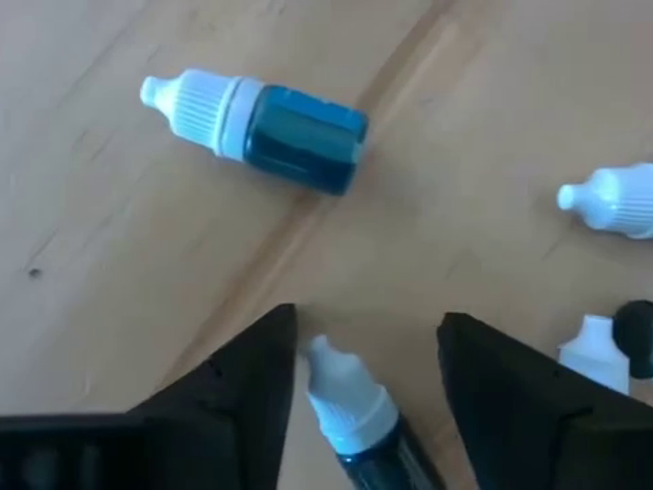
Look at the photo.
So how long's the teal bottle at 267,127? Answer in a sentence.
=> The overall length of the teal bottle at 267,127 works out to 1.9 inches.
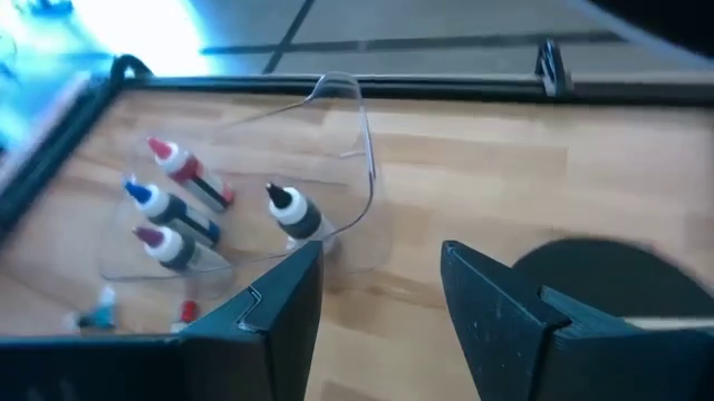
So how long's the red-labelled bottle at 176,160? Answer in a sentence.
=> The overall length of the red-labelled bottle at 176,160 works out to 4.6 inches.
